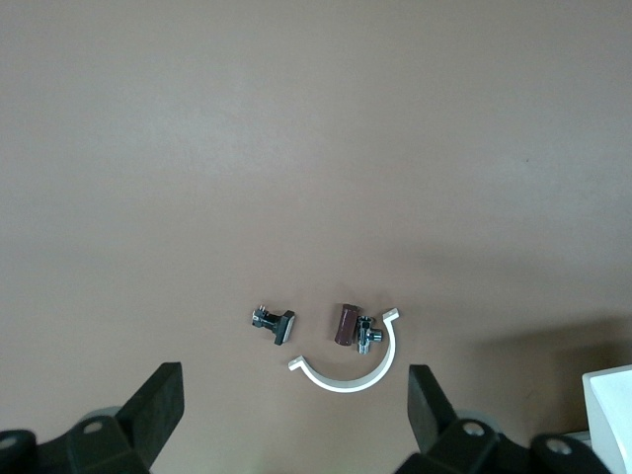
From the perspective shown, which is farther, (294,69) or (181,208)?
(181,208)

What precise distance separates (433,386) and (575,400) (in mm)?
672

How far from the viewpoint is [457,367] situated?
24.86 inches

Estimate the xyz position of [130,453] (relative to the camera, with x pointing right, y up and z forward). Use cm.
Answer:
(-4.5, -5.1, 9.0)

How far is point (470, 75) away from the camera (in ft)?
1.859

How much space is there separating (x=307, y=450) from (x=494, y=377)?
342mm

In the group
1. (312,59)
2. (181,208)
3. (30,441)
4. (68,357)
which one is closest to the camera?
(30,441)

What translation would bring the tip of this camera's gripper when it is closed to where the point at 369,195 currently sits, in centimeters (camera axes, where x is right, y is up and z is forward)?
(8.9, 13.4, 43.4)

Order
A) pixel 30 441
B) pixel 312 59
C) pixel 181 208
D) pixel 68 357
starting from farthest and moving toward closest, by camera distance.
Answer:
pixel 68 357 > pixel 181 208 > pixel 312 59 > pixel 30 441

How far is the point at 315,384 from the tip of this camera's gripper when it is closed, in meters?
0.515

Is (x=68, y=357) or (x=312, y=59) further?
(x=68, y=357)

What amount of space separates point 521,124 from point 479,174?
0.095 m

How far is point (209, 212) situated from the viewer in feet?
2.013

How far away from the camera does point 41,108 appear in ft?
1.966

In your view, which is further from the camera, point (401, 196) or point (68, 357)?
point (68, 357)

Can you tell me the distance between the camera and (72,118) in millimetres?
600

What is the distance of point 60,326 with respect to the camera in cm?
65.1

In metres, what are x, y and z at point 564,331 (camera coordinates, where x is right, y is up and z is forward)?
(0.398, -0.146, 0.616)

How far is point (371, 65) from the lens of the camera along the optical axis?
571mm

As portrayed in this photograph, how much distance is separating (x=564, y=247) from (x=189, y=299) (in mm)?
609

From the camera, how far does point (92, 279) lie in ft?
2.091

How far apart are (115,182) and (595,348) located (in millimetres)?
825

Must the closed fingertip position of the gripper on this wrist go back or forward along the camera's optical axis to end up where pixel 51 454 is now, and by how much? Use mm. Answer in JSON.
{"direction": "back", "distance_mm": 62}

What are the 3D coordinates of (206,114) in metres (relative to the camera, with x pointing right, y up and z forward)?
(-0.174, 0.197, 0.591)

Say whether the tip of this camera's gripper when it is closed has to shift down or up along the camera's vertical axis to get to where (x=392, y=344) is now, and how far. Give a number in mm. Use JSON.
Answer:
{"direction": "down", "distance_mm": 102}

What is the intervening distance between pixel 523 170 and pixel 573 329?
0.272m

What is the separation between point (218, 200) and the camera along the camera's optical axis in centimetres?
61.0
